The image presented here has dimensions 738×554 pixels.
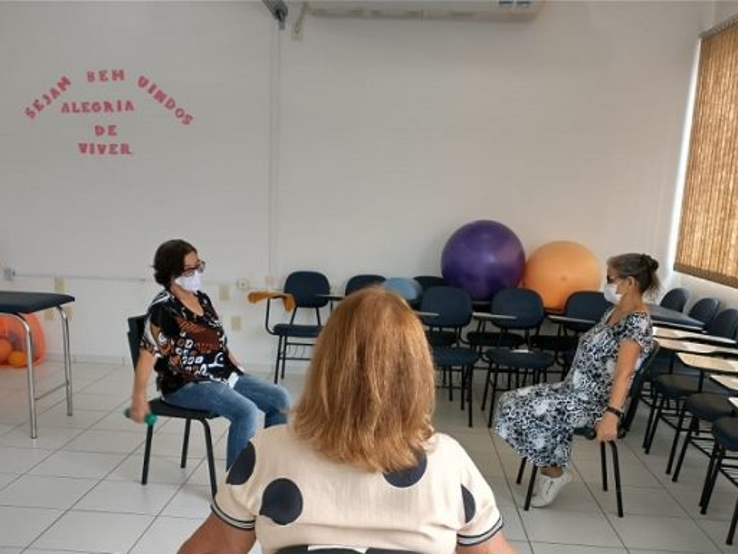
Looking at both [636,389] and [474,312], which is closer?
[636,389]

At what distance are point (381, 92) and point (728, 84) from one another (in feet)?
8.33

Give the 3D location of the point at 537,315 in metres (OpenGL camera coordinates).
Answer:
(1.26, -0.29, -4.50)

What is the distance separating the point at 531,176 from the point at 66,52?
4072 mm

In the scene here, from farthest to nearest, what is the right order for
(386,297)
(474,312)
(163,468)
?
1. (474,312)
2. (163,468)
3. (386,297)

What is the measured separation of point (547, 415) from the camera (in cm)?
290

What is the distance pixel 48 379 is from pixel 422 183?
3.47 m

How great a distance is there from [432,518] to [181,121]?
4617 millimetres

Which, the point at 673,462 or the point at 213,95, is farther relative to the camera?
the point at 213,95

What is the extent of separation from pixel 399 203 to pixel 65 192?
2.93 m

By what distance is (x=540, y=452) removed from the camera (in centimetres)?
294

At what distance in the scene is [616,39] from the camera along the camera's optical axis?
4810mm

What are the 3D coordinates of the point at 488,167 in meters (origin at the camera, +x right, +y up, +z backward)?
(0.99, 0.91, -4.97)

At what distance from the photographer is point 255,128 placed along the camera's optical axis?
4.96 metres

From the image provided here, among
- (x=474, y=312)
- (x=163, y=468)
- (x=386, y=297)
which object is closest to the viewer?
(x=386, y=297)

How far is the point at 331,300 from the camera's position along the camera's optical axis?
4898mm

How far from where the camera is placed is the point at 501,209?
16.4ft

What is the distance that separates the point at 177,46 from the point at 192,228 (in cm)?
152

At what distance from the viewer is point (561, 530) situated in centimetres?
281

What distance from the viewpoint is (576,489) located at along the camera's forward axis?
323 centimetres

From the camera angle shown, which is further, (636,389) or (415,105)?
(415,105)

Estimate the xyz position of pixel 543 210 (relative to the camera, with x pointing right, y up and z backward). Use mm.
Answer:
(1446, 552, -5000)

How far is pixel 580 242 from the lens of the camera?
16.5 ft
